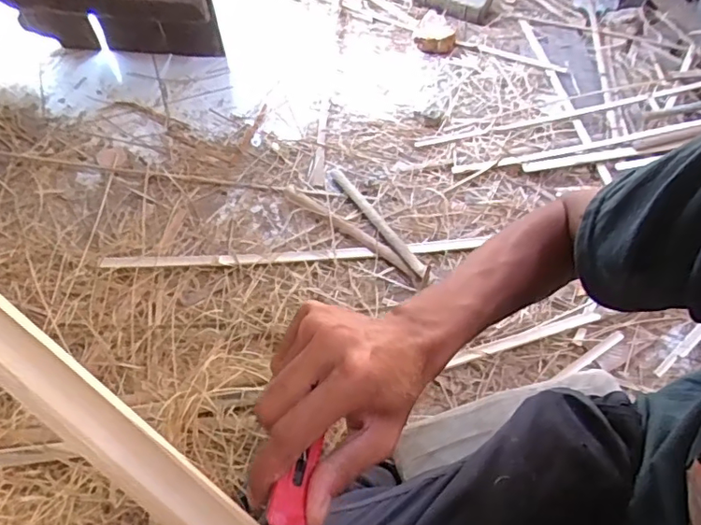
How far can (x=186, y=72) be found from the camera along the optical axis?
142.5cm

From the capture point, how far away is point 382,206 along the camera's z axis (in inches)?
46.74

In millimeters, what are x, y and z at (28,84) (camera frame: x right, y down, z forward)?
(-836, -462, 1439)

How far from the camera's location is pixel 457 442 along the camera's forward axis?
713mm

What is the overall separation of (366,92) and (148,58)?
583mm

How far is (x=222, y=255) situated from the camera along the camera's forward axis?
1.118 metres

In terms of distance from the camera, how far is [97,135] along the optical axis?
1328mm

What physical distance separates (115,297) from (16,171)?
45.3cm

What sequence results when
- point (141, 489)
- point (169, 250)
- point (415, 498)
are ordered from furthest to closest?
point (169, 250) > point (415, 498) > point (141, 489)

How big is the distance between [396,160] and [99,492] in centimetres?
86.3

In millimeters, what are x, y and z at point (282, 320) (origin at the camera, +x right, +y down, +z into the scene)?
(-124, 107, 1017)

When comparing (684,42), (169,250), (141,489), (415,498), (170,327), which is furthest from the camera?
(684,42)

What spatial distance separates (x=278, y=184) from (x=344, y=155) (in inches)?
6.67

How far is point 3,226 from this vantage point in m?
1.180

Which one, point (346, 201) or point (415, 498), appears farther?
point (346, 201)

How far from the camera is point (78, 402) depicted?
258mm

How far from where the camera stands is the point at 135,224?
118.7cm

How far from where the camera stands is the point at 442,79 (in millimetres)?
1399

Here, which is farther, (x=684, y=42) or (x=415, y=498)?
(x=684, y=42)

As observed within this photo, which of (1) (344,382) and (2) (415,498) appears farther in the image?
(2) (415,498)

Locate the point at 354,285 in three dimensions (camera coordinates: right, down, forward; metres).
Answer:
(0.008, 0.045, 1.089)

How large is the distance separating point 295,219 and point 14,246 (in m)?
0.581

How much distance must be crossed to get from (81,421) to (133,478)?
1.41 inches
